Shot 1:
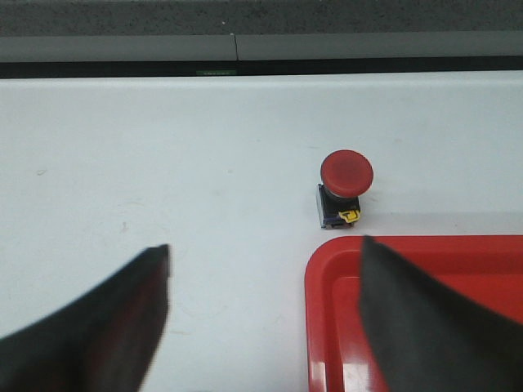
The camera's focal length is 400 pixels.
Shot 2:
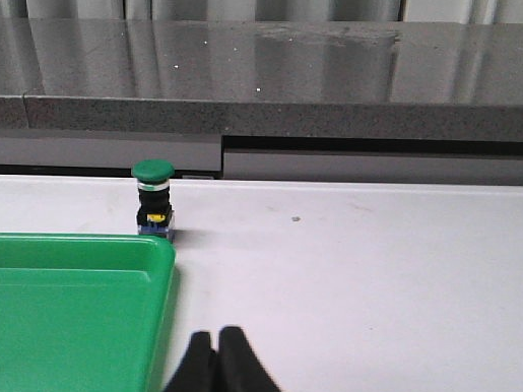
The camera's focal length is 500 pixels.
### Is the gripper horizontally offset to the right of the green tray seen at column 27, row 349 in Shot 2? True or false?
True.

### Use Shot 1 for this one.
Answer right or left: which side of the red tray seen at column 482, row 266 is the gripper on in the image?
left

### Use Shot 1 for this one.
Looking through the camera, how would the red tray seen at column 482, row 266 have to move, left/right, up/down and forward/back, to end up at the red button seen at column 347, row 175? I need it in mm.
left by 103, then up by 67, then back by 19

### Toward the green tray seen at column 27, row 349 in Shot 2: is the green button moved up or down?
down

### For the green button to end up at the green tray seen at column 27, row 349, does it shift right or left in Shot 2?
left

